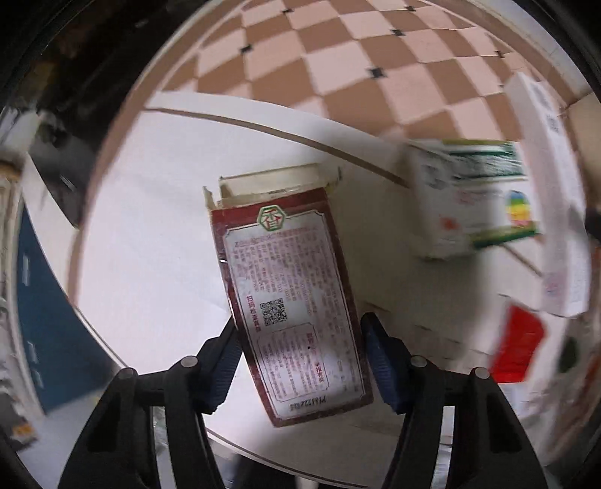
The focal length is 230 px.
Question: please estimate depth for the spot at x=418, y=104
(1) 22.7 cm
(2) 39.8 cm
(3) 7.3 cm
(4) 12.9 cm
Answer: (4) 12.9 cm

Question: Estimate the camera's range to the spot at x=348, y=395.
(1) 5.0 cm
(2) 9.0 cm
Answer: (2) 9.0 cm

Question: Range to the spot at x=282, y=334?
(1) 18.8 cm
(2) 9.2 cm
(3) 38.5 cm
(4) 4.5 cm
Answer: (2) 9.2 cm

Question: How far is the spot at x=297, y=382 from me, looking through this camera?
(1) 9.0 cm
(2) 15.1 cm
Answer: (1) 9.0 cm

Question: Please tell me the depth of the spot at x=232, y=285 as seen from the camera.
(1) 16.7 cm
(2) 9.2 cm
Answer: (2) 9.2 cm

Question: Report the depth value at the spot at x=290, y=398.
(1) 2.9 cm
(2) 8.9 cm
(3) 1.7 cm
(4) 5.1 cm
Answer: (2) 8.9 cm

